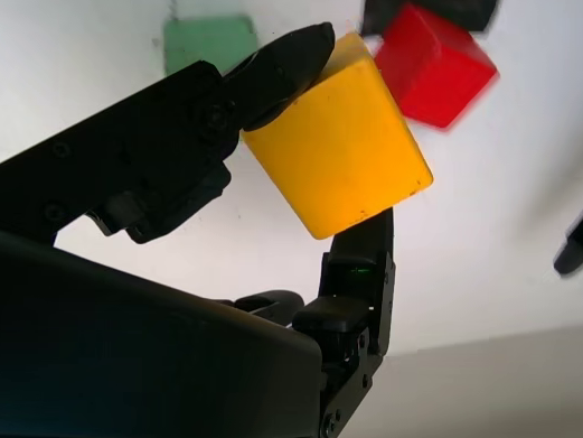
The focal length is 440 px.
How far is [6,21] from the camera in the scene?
0.719 ft

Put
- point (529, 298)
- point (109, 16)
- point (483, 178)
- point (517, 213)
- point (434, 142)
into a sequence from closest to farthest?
point (109, 16) < point (434, 142) < point (483, 178) < point (517, 213) < point (529, 298)

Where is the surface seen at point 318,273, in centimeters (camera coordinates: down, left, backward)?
(5.8, -2.8, -46.7)

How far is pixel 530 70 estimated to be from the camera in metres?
0.308

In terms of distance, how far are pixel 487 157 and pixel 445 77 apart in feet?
0.528

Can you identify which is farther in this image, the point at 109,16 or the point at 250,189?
the point at 250,189

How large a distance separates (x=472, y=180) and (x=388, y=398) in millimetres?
453

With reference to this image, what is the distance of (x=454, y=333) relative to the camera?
691 mm

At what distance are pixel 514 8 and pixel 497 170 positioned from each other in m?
0.155

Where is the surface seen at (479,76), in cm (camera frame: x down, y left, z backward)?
(-7.6, -10.1, -23.9)

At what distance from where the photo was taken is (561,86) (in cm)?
32.6

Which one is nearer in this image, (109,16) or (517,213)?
(109,16)

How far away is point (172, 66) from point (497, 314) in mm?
620

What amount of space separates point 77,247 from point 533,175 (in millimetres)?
405

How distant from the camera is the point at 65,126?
0.271 meters

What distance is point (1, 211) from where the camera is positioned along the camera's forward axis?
0.066 metres

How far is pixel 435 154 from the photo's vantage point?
0.358 meters

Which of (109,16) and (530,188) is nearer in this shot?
(109,16)

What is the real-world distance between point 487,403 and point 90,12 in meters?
0.784

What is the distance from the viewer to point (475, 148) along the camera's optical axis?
0.360 metres

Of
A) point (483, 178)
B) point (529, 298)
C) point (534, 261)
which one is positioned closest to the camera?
point (483, 178)

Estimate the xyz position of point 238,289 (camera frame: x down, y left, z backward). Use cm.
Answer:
(7.4, 5.5, -46.0)

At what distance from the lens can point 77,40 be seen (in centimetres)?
23.3
